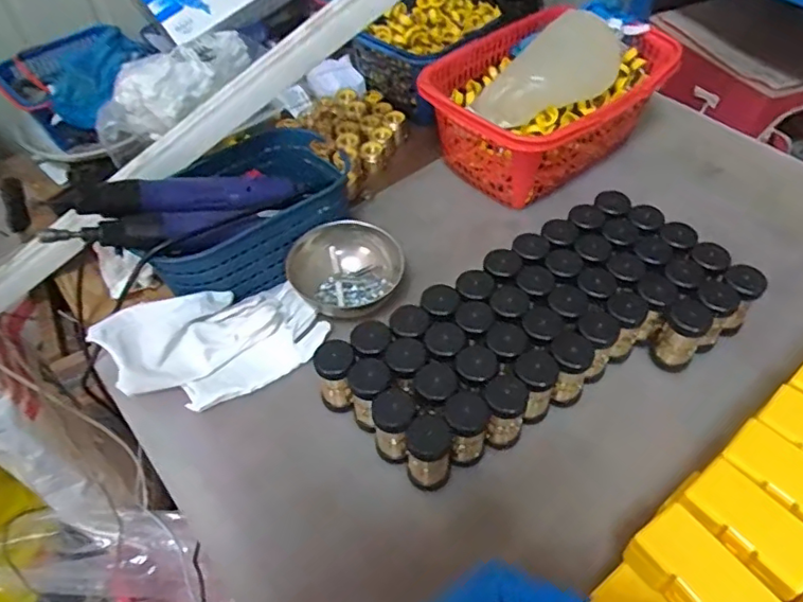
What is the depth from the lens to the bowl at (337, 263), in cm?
60.9
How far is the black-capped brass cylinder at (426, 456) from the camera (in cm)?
47.3
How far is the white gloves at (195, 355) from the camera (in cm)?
54.9
